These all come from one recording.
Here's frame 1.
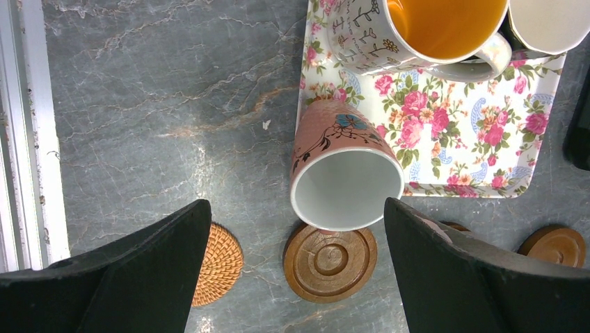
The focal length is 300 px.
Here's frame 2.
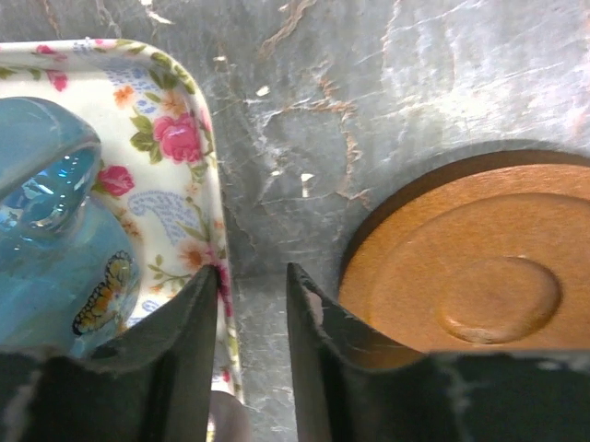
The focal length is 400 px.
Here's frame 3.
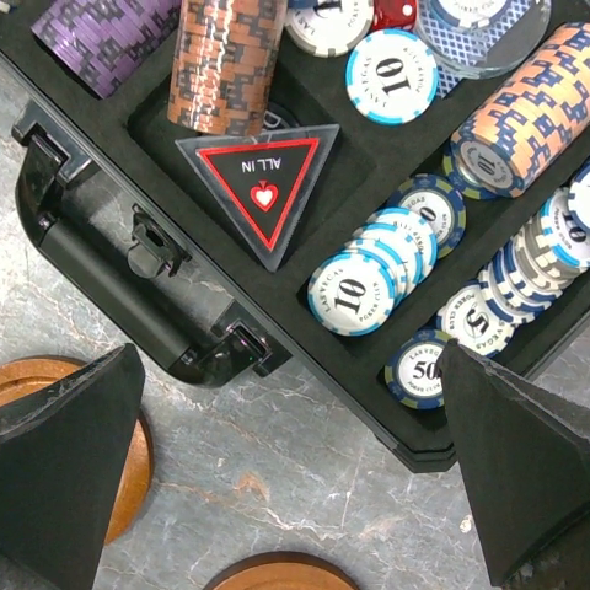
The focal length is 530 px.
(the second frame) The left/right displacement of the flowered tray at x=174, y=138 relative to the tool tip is 0.025 metres left.
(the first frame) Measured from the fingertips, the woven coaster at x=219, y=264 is 0.202 metres away.
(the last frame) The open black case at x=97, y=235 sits 0.164 metres from the gripper's fingertips.
